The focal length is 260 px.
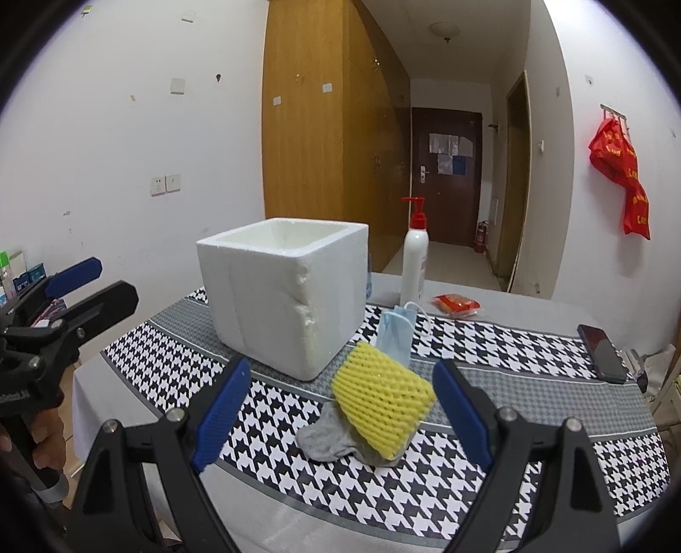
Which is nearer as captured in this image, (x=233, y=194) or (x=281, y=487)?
(x=281, y=487)

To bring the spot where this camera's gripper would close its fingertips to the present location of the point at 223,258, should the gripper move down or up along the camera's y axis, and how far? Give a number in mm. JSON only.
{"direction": "up", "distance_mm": 73}

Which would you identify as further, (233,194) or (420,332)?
(233,194)

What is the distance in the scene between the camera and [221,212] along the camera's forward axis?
135.6cm

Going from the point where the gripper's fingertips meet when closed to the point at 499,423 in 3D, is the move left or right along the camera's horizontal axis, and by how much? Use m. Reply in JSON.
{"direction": "right", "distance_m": 0.052}

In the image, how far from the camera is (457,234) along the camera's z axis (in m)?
3.580

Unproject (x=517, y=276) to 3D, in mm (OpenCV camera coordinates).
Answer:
(1432, -105, 1768)

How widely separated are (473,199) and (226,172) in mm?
3322

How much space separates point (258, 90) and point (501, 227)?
8.647 feet

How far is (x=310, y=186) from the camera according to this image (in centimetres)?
151.6

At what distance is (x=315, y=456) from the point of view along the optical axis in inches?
7.95

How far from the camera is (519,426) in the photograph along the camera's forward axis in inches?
2.44

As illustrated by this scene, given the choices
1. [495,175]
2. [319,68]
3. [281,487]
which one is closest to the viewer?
[281,487]

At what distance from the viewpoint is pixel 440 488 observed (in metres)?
0.171

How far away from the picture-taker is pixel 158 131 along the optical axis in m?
0.823

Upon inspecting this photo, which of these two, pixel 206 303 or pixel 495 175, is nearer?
pixel 206 303

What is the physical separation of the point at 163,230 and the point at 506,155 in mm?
3056

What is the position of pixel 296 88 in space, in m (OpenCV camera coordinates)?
(-0.276, -1.260, 1.256)

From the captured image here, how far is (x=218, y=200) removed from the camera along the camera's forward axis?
4.306 feet

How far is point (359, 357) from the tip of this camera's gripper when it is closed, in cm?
13.2

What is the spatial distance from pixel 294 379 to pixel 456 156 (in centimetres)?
386.7

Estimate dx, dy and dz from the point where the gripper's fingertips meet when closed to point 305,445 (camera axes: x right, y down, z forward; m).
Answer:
(-0.034, 0.109, 0.081)

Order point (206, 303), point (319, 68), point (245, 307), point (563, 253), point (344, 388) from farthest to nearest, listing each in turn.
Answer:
point (319, 68)
point (563, 253)
point (206, 303)
point (245, 307)
point (344, 388)

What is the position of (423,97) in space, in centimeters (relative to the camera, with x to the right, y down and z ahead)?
(121.3, -282.5, 291.6)

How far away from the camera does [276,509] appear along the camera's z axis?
157 mm

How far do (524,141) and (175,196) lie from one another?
296.8 cm

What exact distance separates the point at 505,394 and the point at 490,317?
198 mm
